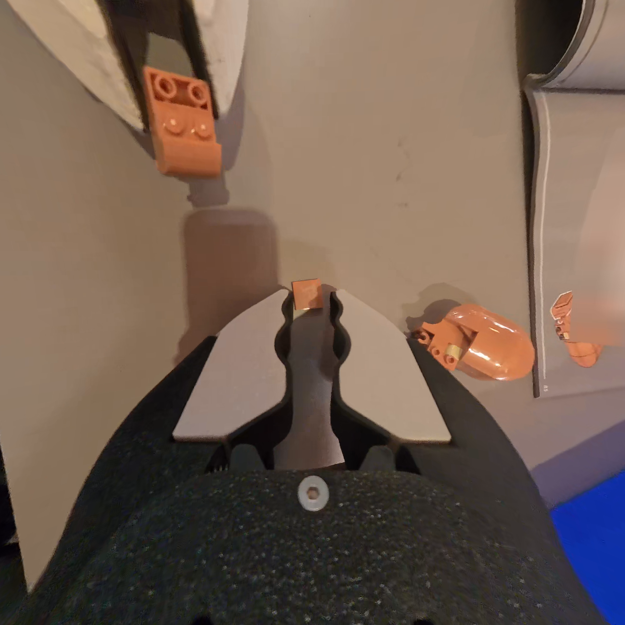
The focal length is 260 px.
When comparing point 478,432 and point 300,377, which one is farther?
point 300,377

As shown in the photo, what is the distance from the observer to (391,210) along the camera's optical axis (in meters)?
0.153

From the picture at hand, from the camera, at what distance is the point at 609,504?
161 mm

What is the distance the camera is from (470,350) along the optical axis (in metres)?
0.133

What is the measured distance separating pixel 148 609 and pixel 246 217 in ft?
0.467

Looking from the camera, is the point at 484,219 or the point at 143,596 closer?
the point at 143,596

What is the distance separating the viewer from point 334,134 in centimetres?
14.8

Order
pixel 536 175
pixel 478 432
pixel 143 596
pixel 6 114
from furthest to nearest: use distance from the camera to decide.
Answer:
1. pixel 536 175
2. pixel 6 114
3. pixel 478 432
4. pixel 143 596

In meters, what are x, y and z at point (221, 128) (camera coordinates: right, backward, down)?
(-0.049, -0.140, -0.098)

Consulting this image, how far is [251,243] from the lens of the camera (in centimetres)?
14.4

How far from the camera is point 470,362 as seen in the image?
0.440 feet

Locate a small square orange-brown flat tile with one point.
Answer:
(307, 295)

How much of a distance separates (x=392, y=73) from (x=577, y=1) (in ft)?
0.424

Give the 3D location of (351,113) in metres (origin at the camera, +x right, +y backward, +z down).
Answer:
(0.022, -0.148, -0.113)

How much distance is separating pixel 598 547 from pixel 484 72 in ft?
0.907

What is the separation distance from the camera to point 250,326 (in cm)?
10.0

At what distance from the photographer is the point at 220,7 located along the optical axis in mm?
69

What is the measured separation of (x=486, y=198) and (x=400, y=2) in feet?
0.398
